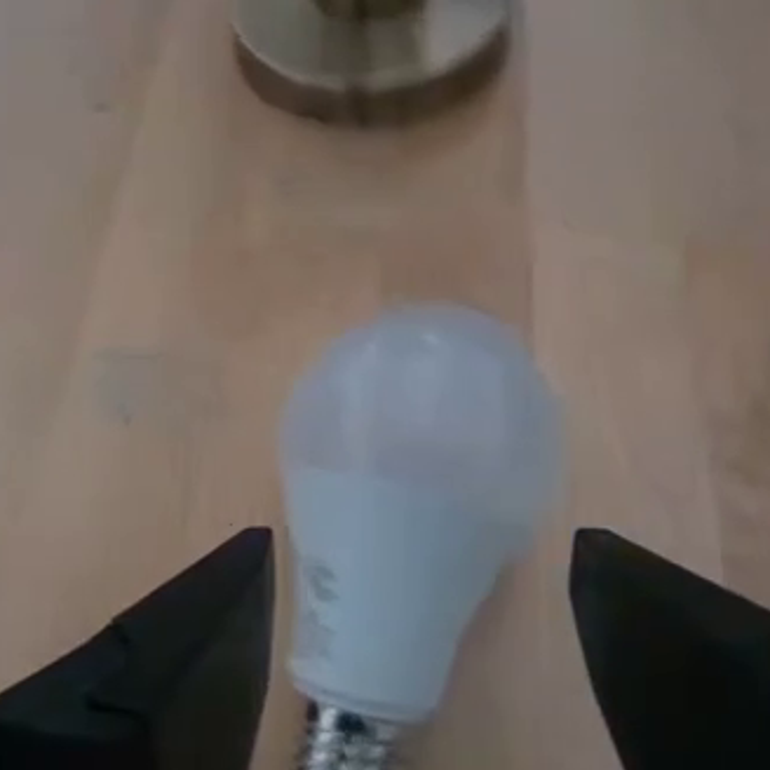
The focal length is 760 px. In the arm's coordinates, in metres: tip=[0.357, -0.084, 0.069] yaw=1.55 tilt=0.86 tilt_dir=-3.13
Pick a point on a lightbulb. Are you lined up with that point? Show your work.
Lightbulb: at (402, 508)
Where the gripper would land if it went straight down: (415, 638)
Offset right in the image ≈ -0.002 m
Offset up in the image ≈ 0.022 m
Image right, in the arm's axes = (cos(yaw), sin(yaw)) = (cos(1.55), sin(1.55)) = (0.021, 1.000)
Image up, in the arm's axes = (-sin(yaw), cos(yaw)) = (-1.000, 0.021)
Move = offset right · image right + offset up · image up = -0.002 · (0.021, 1.000) + 0.022 · (-1.000, 0.021) = (-0.022, -0.002) m
Goal = tip + move = (0.357, -0.084) + (-0.022, -0.002) = (0.335, -0.086) m
Length of the move = √((-0.022)² + (-0.002)²) = 0.022 m
Lined up (within 0.02 m)? 0.022 ≥ 0.02, so no
